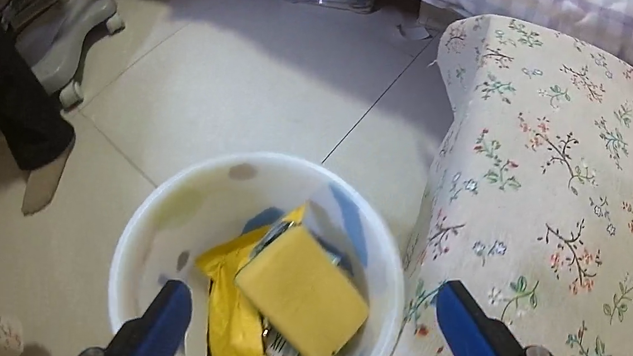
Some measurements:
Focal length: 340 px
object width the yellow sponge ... 0.060 metres.
